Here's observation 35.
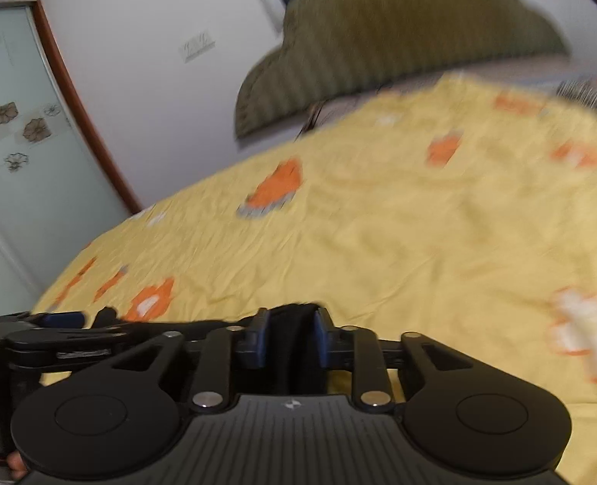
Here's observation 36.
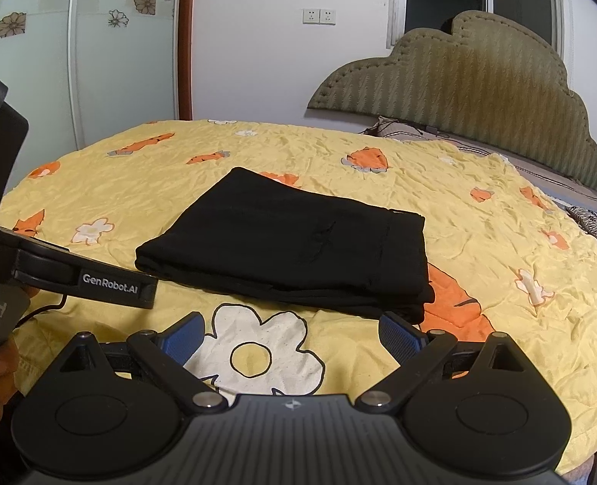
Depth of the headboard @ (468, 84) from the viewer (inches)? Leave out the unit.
44.9
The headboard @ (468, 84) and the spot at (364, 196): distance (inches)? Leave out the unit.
51.0
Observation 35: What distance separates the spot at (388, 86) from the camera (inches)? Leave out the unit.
43.7
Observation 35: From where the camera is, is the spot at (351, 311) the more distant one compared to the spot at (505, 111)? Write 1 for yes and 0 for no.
0
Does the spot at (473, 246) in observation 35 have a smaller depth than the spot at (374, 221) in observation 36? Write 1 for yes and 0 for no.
1
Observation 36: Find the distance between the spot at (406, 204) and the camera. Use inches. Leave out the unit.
17.2
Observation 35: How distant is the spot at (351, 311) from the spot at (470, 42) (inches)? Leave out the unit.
60.7
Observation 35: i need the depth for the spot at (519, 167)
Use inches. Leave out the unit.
9.1
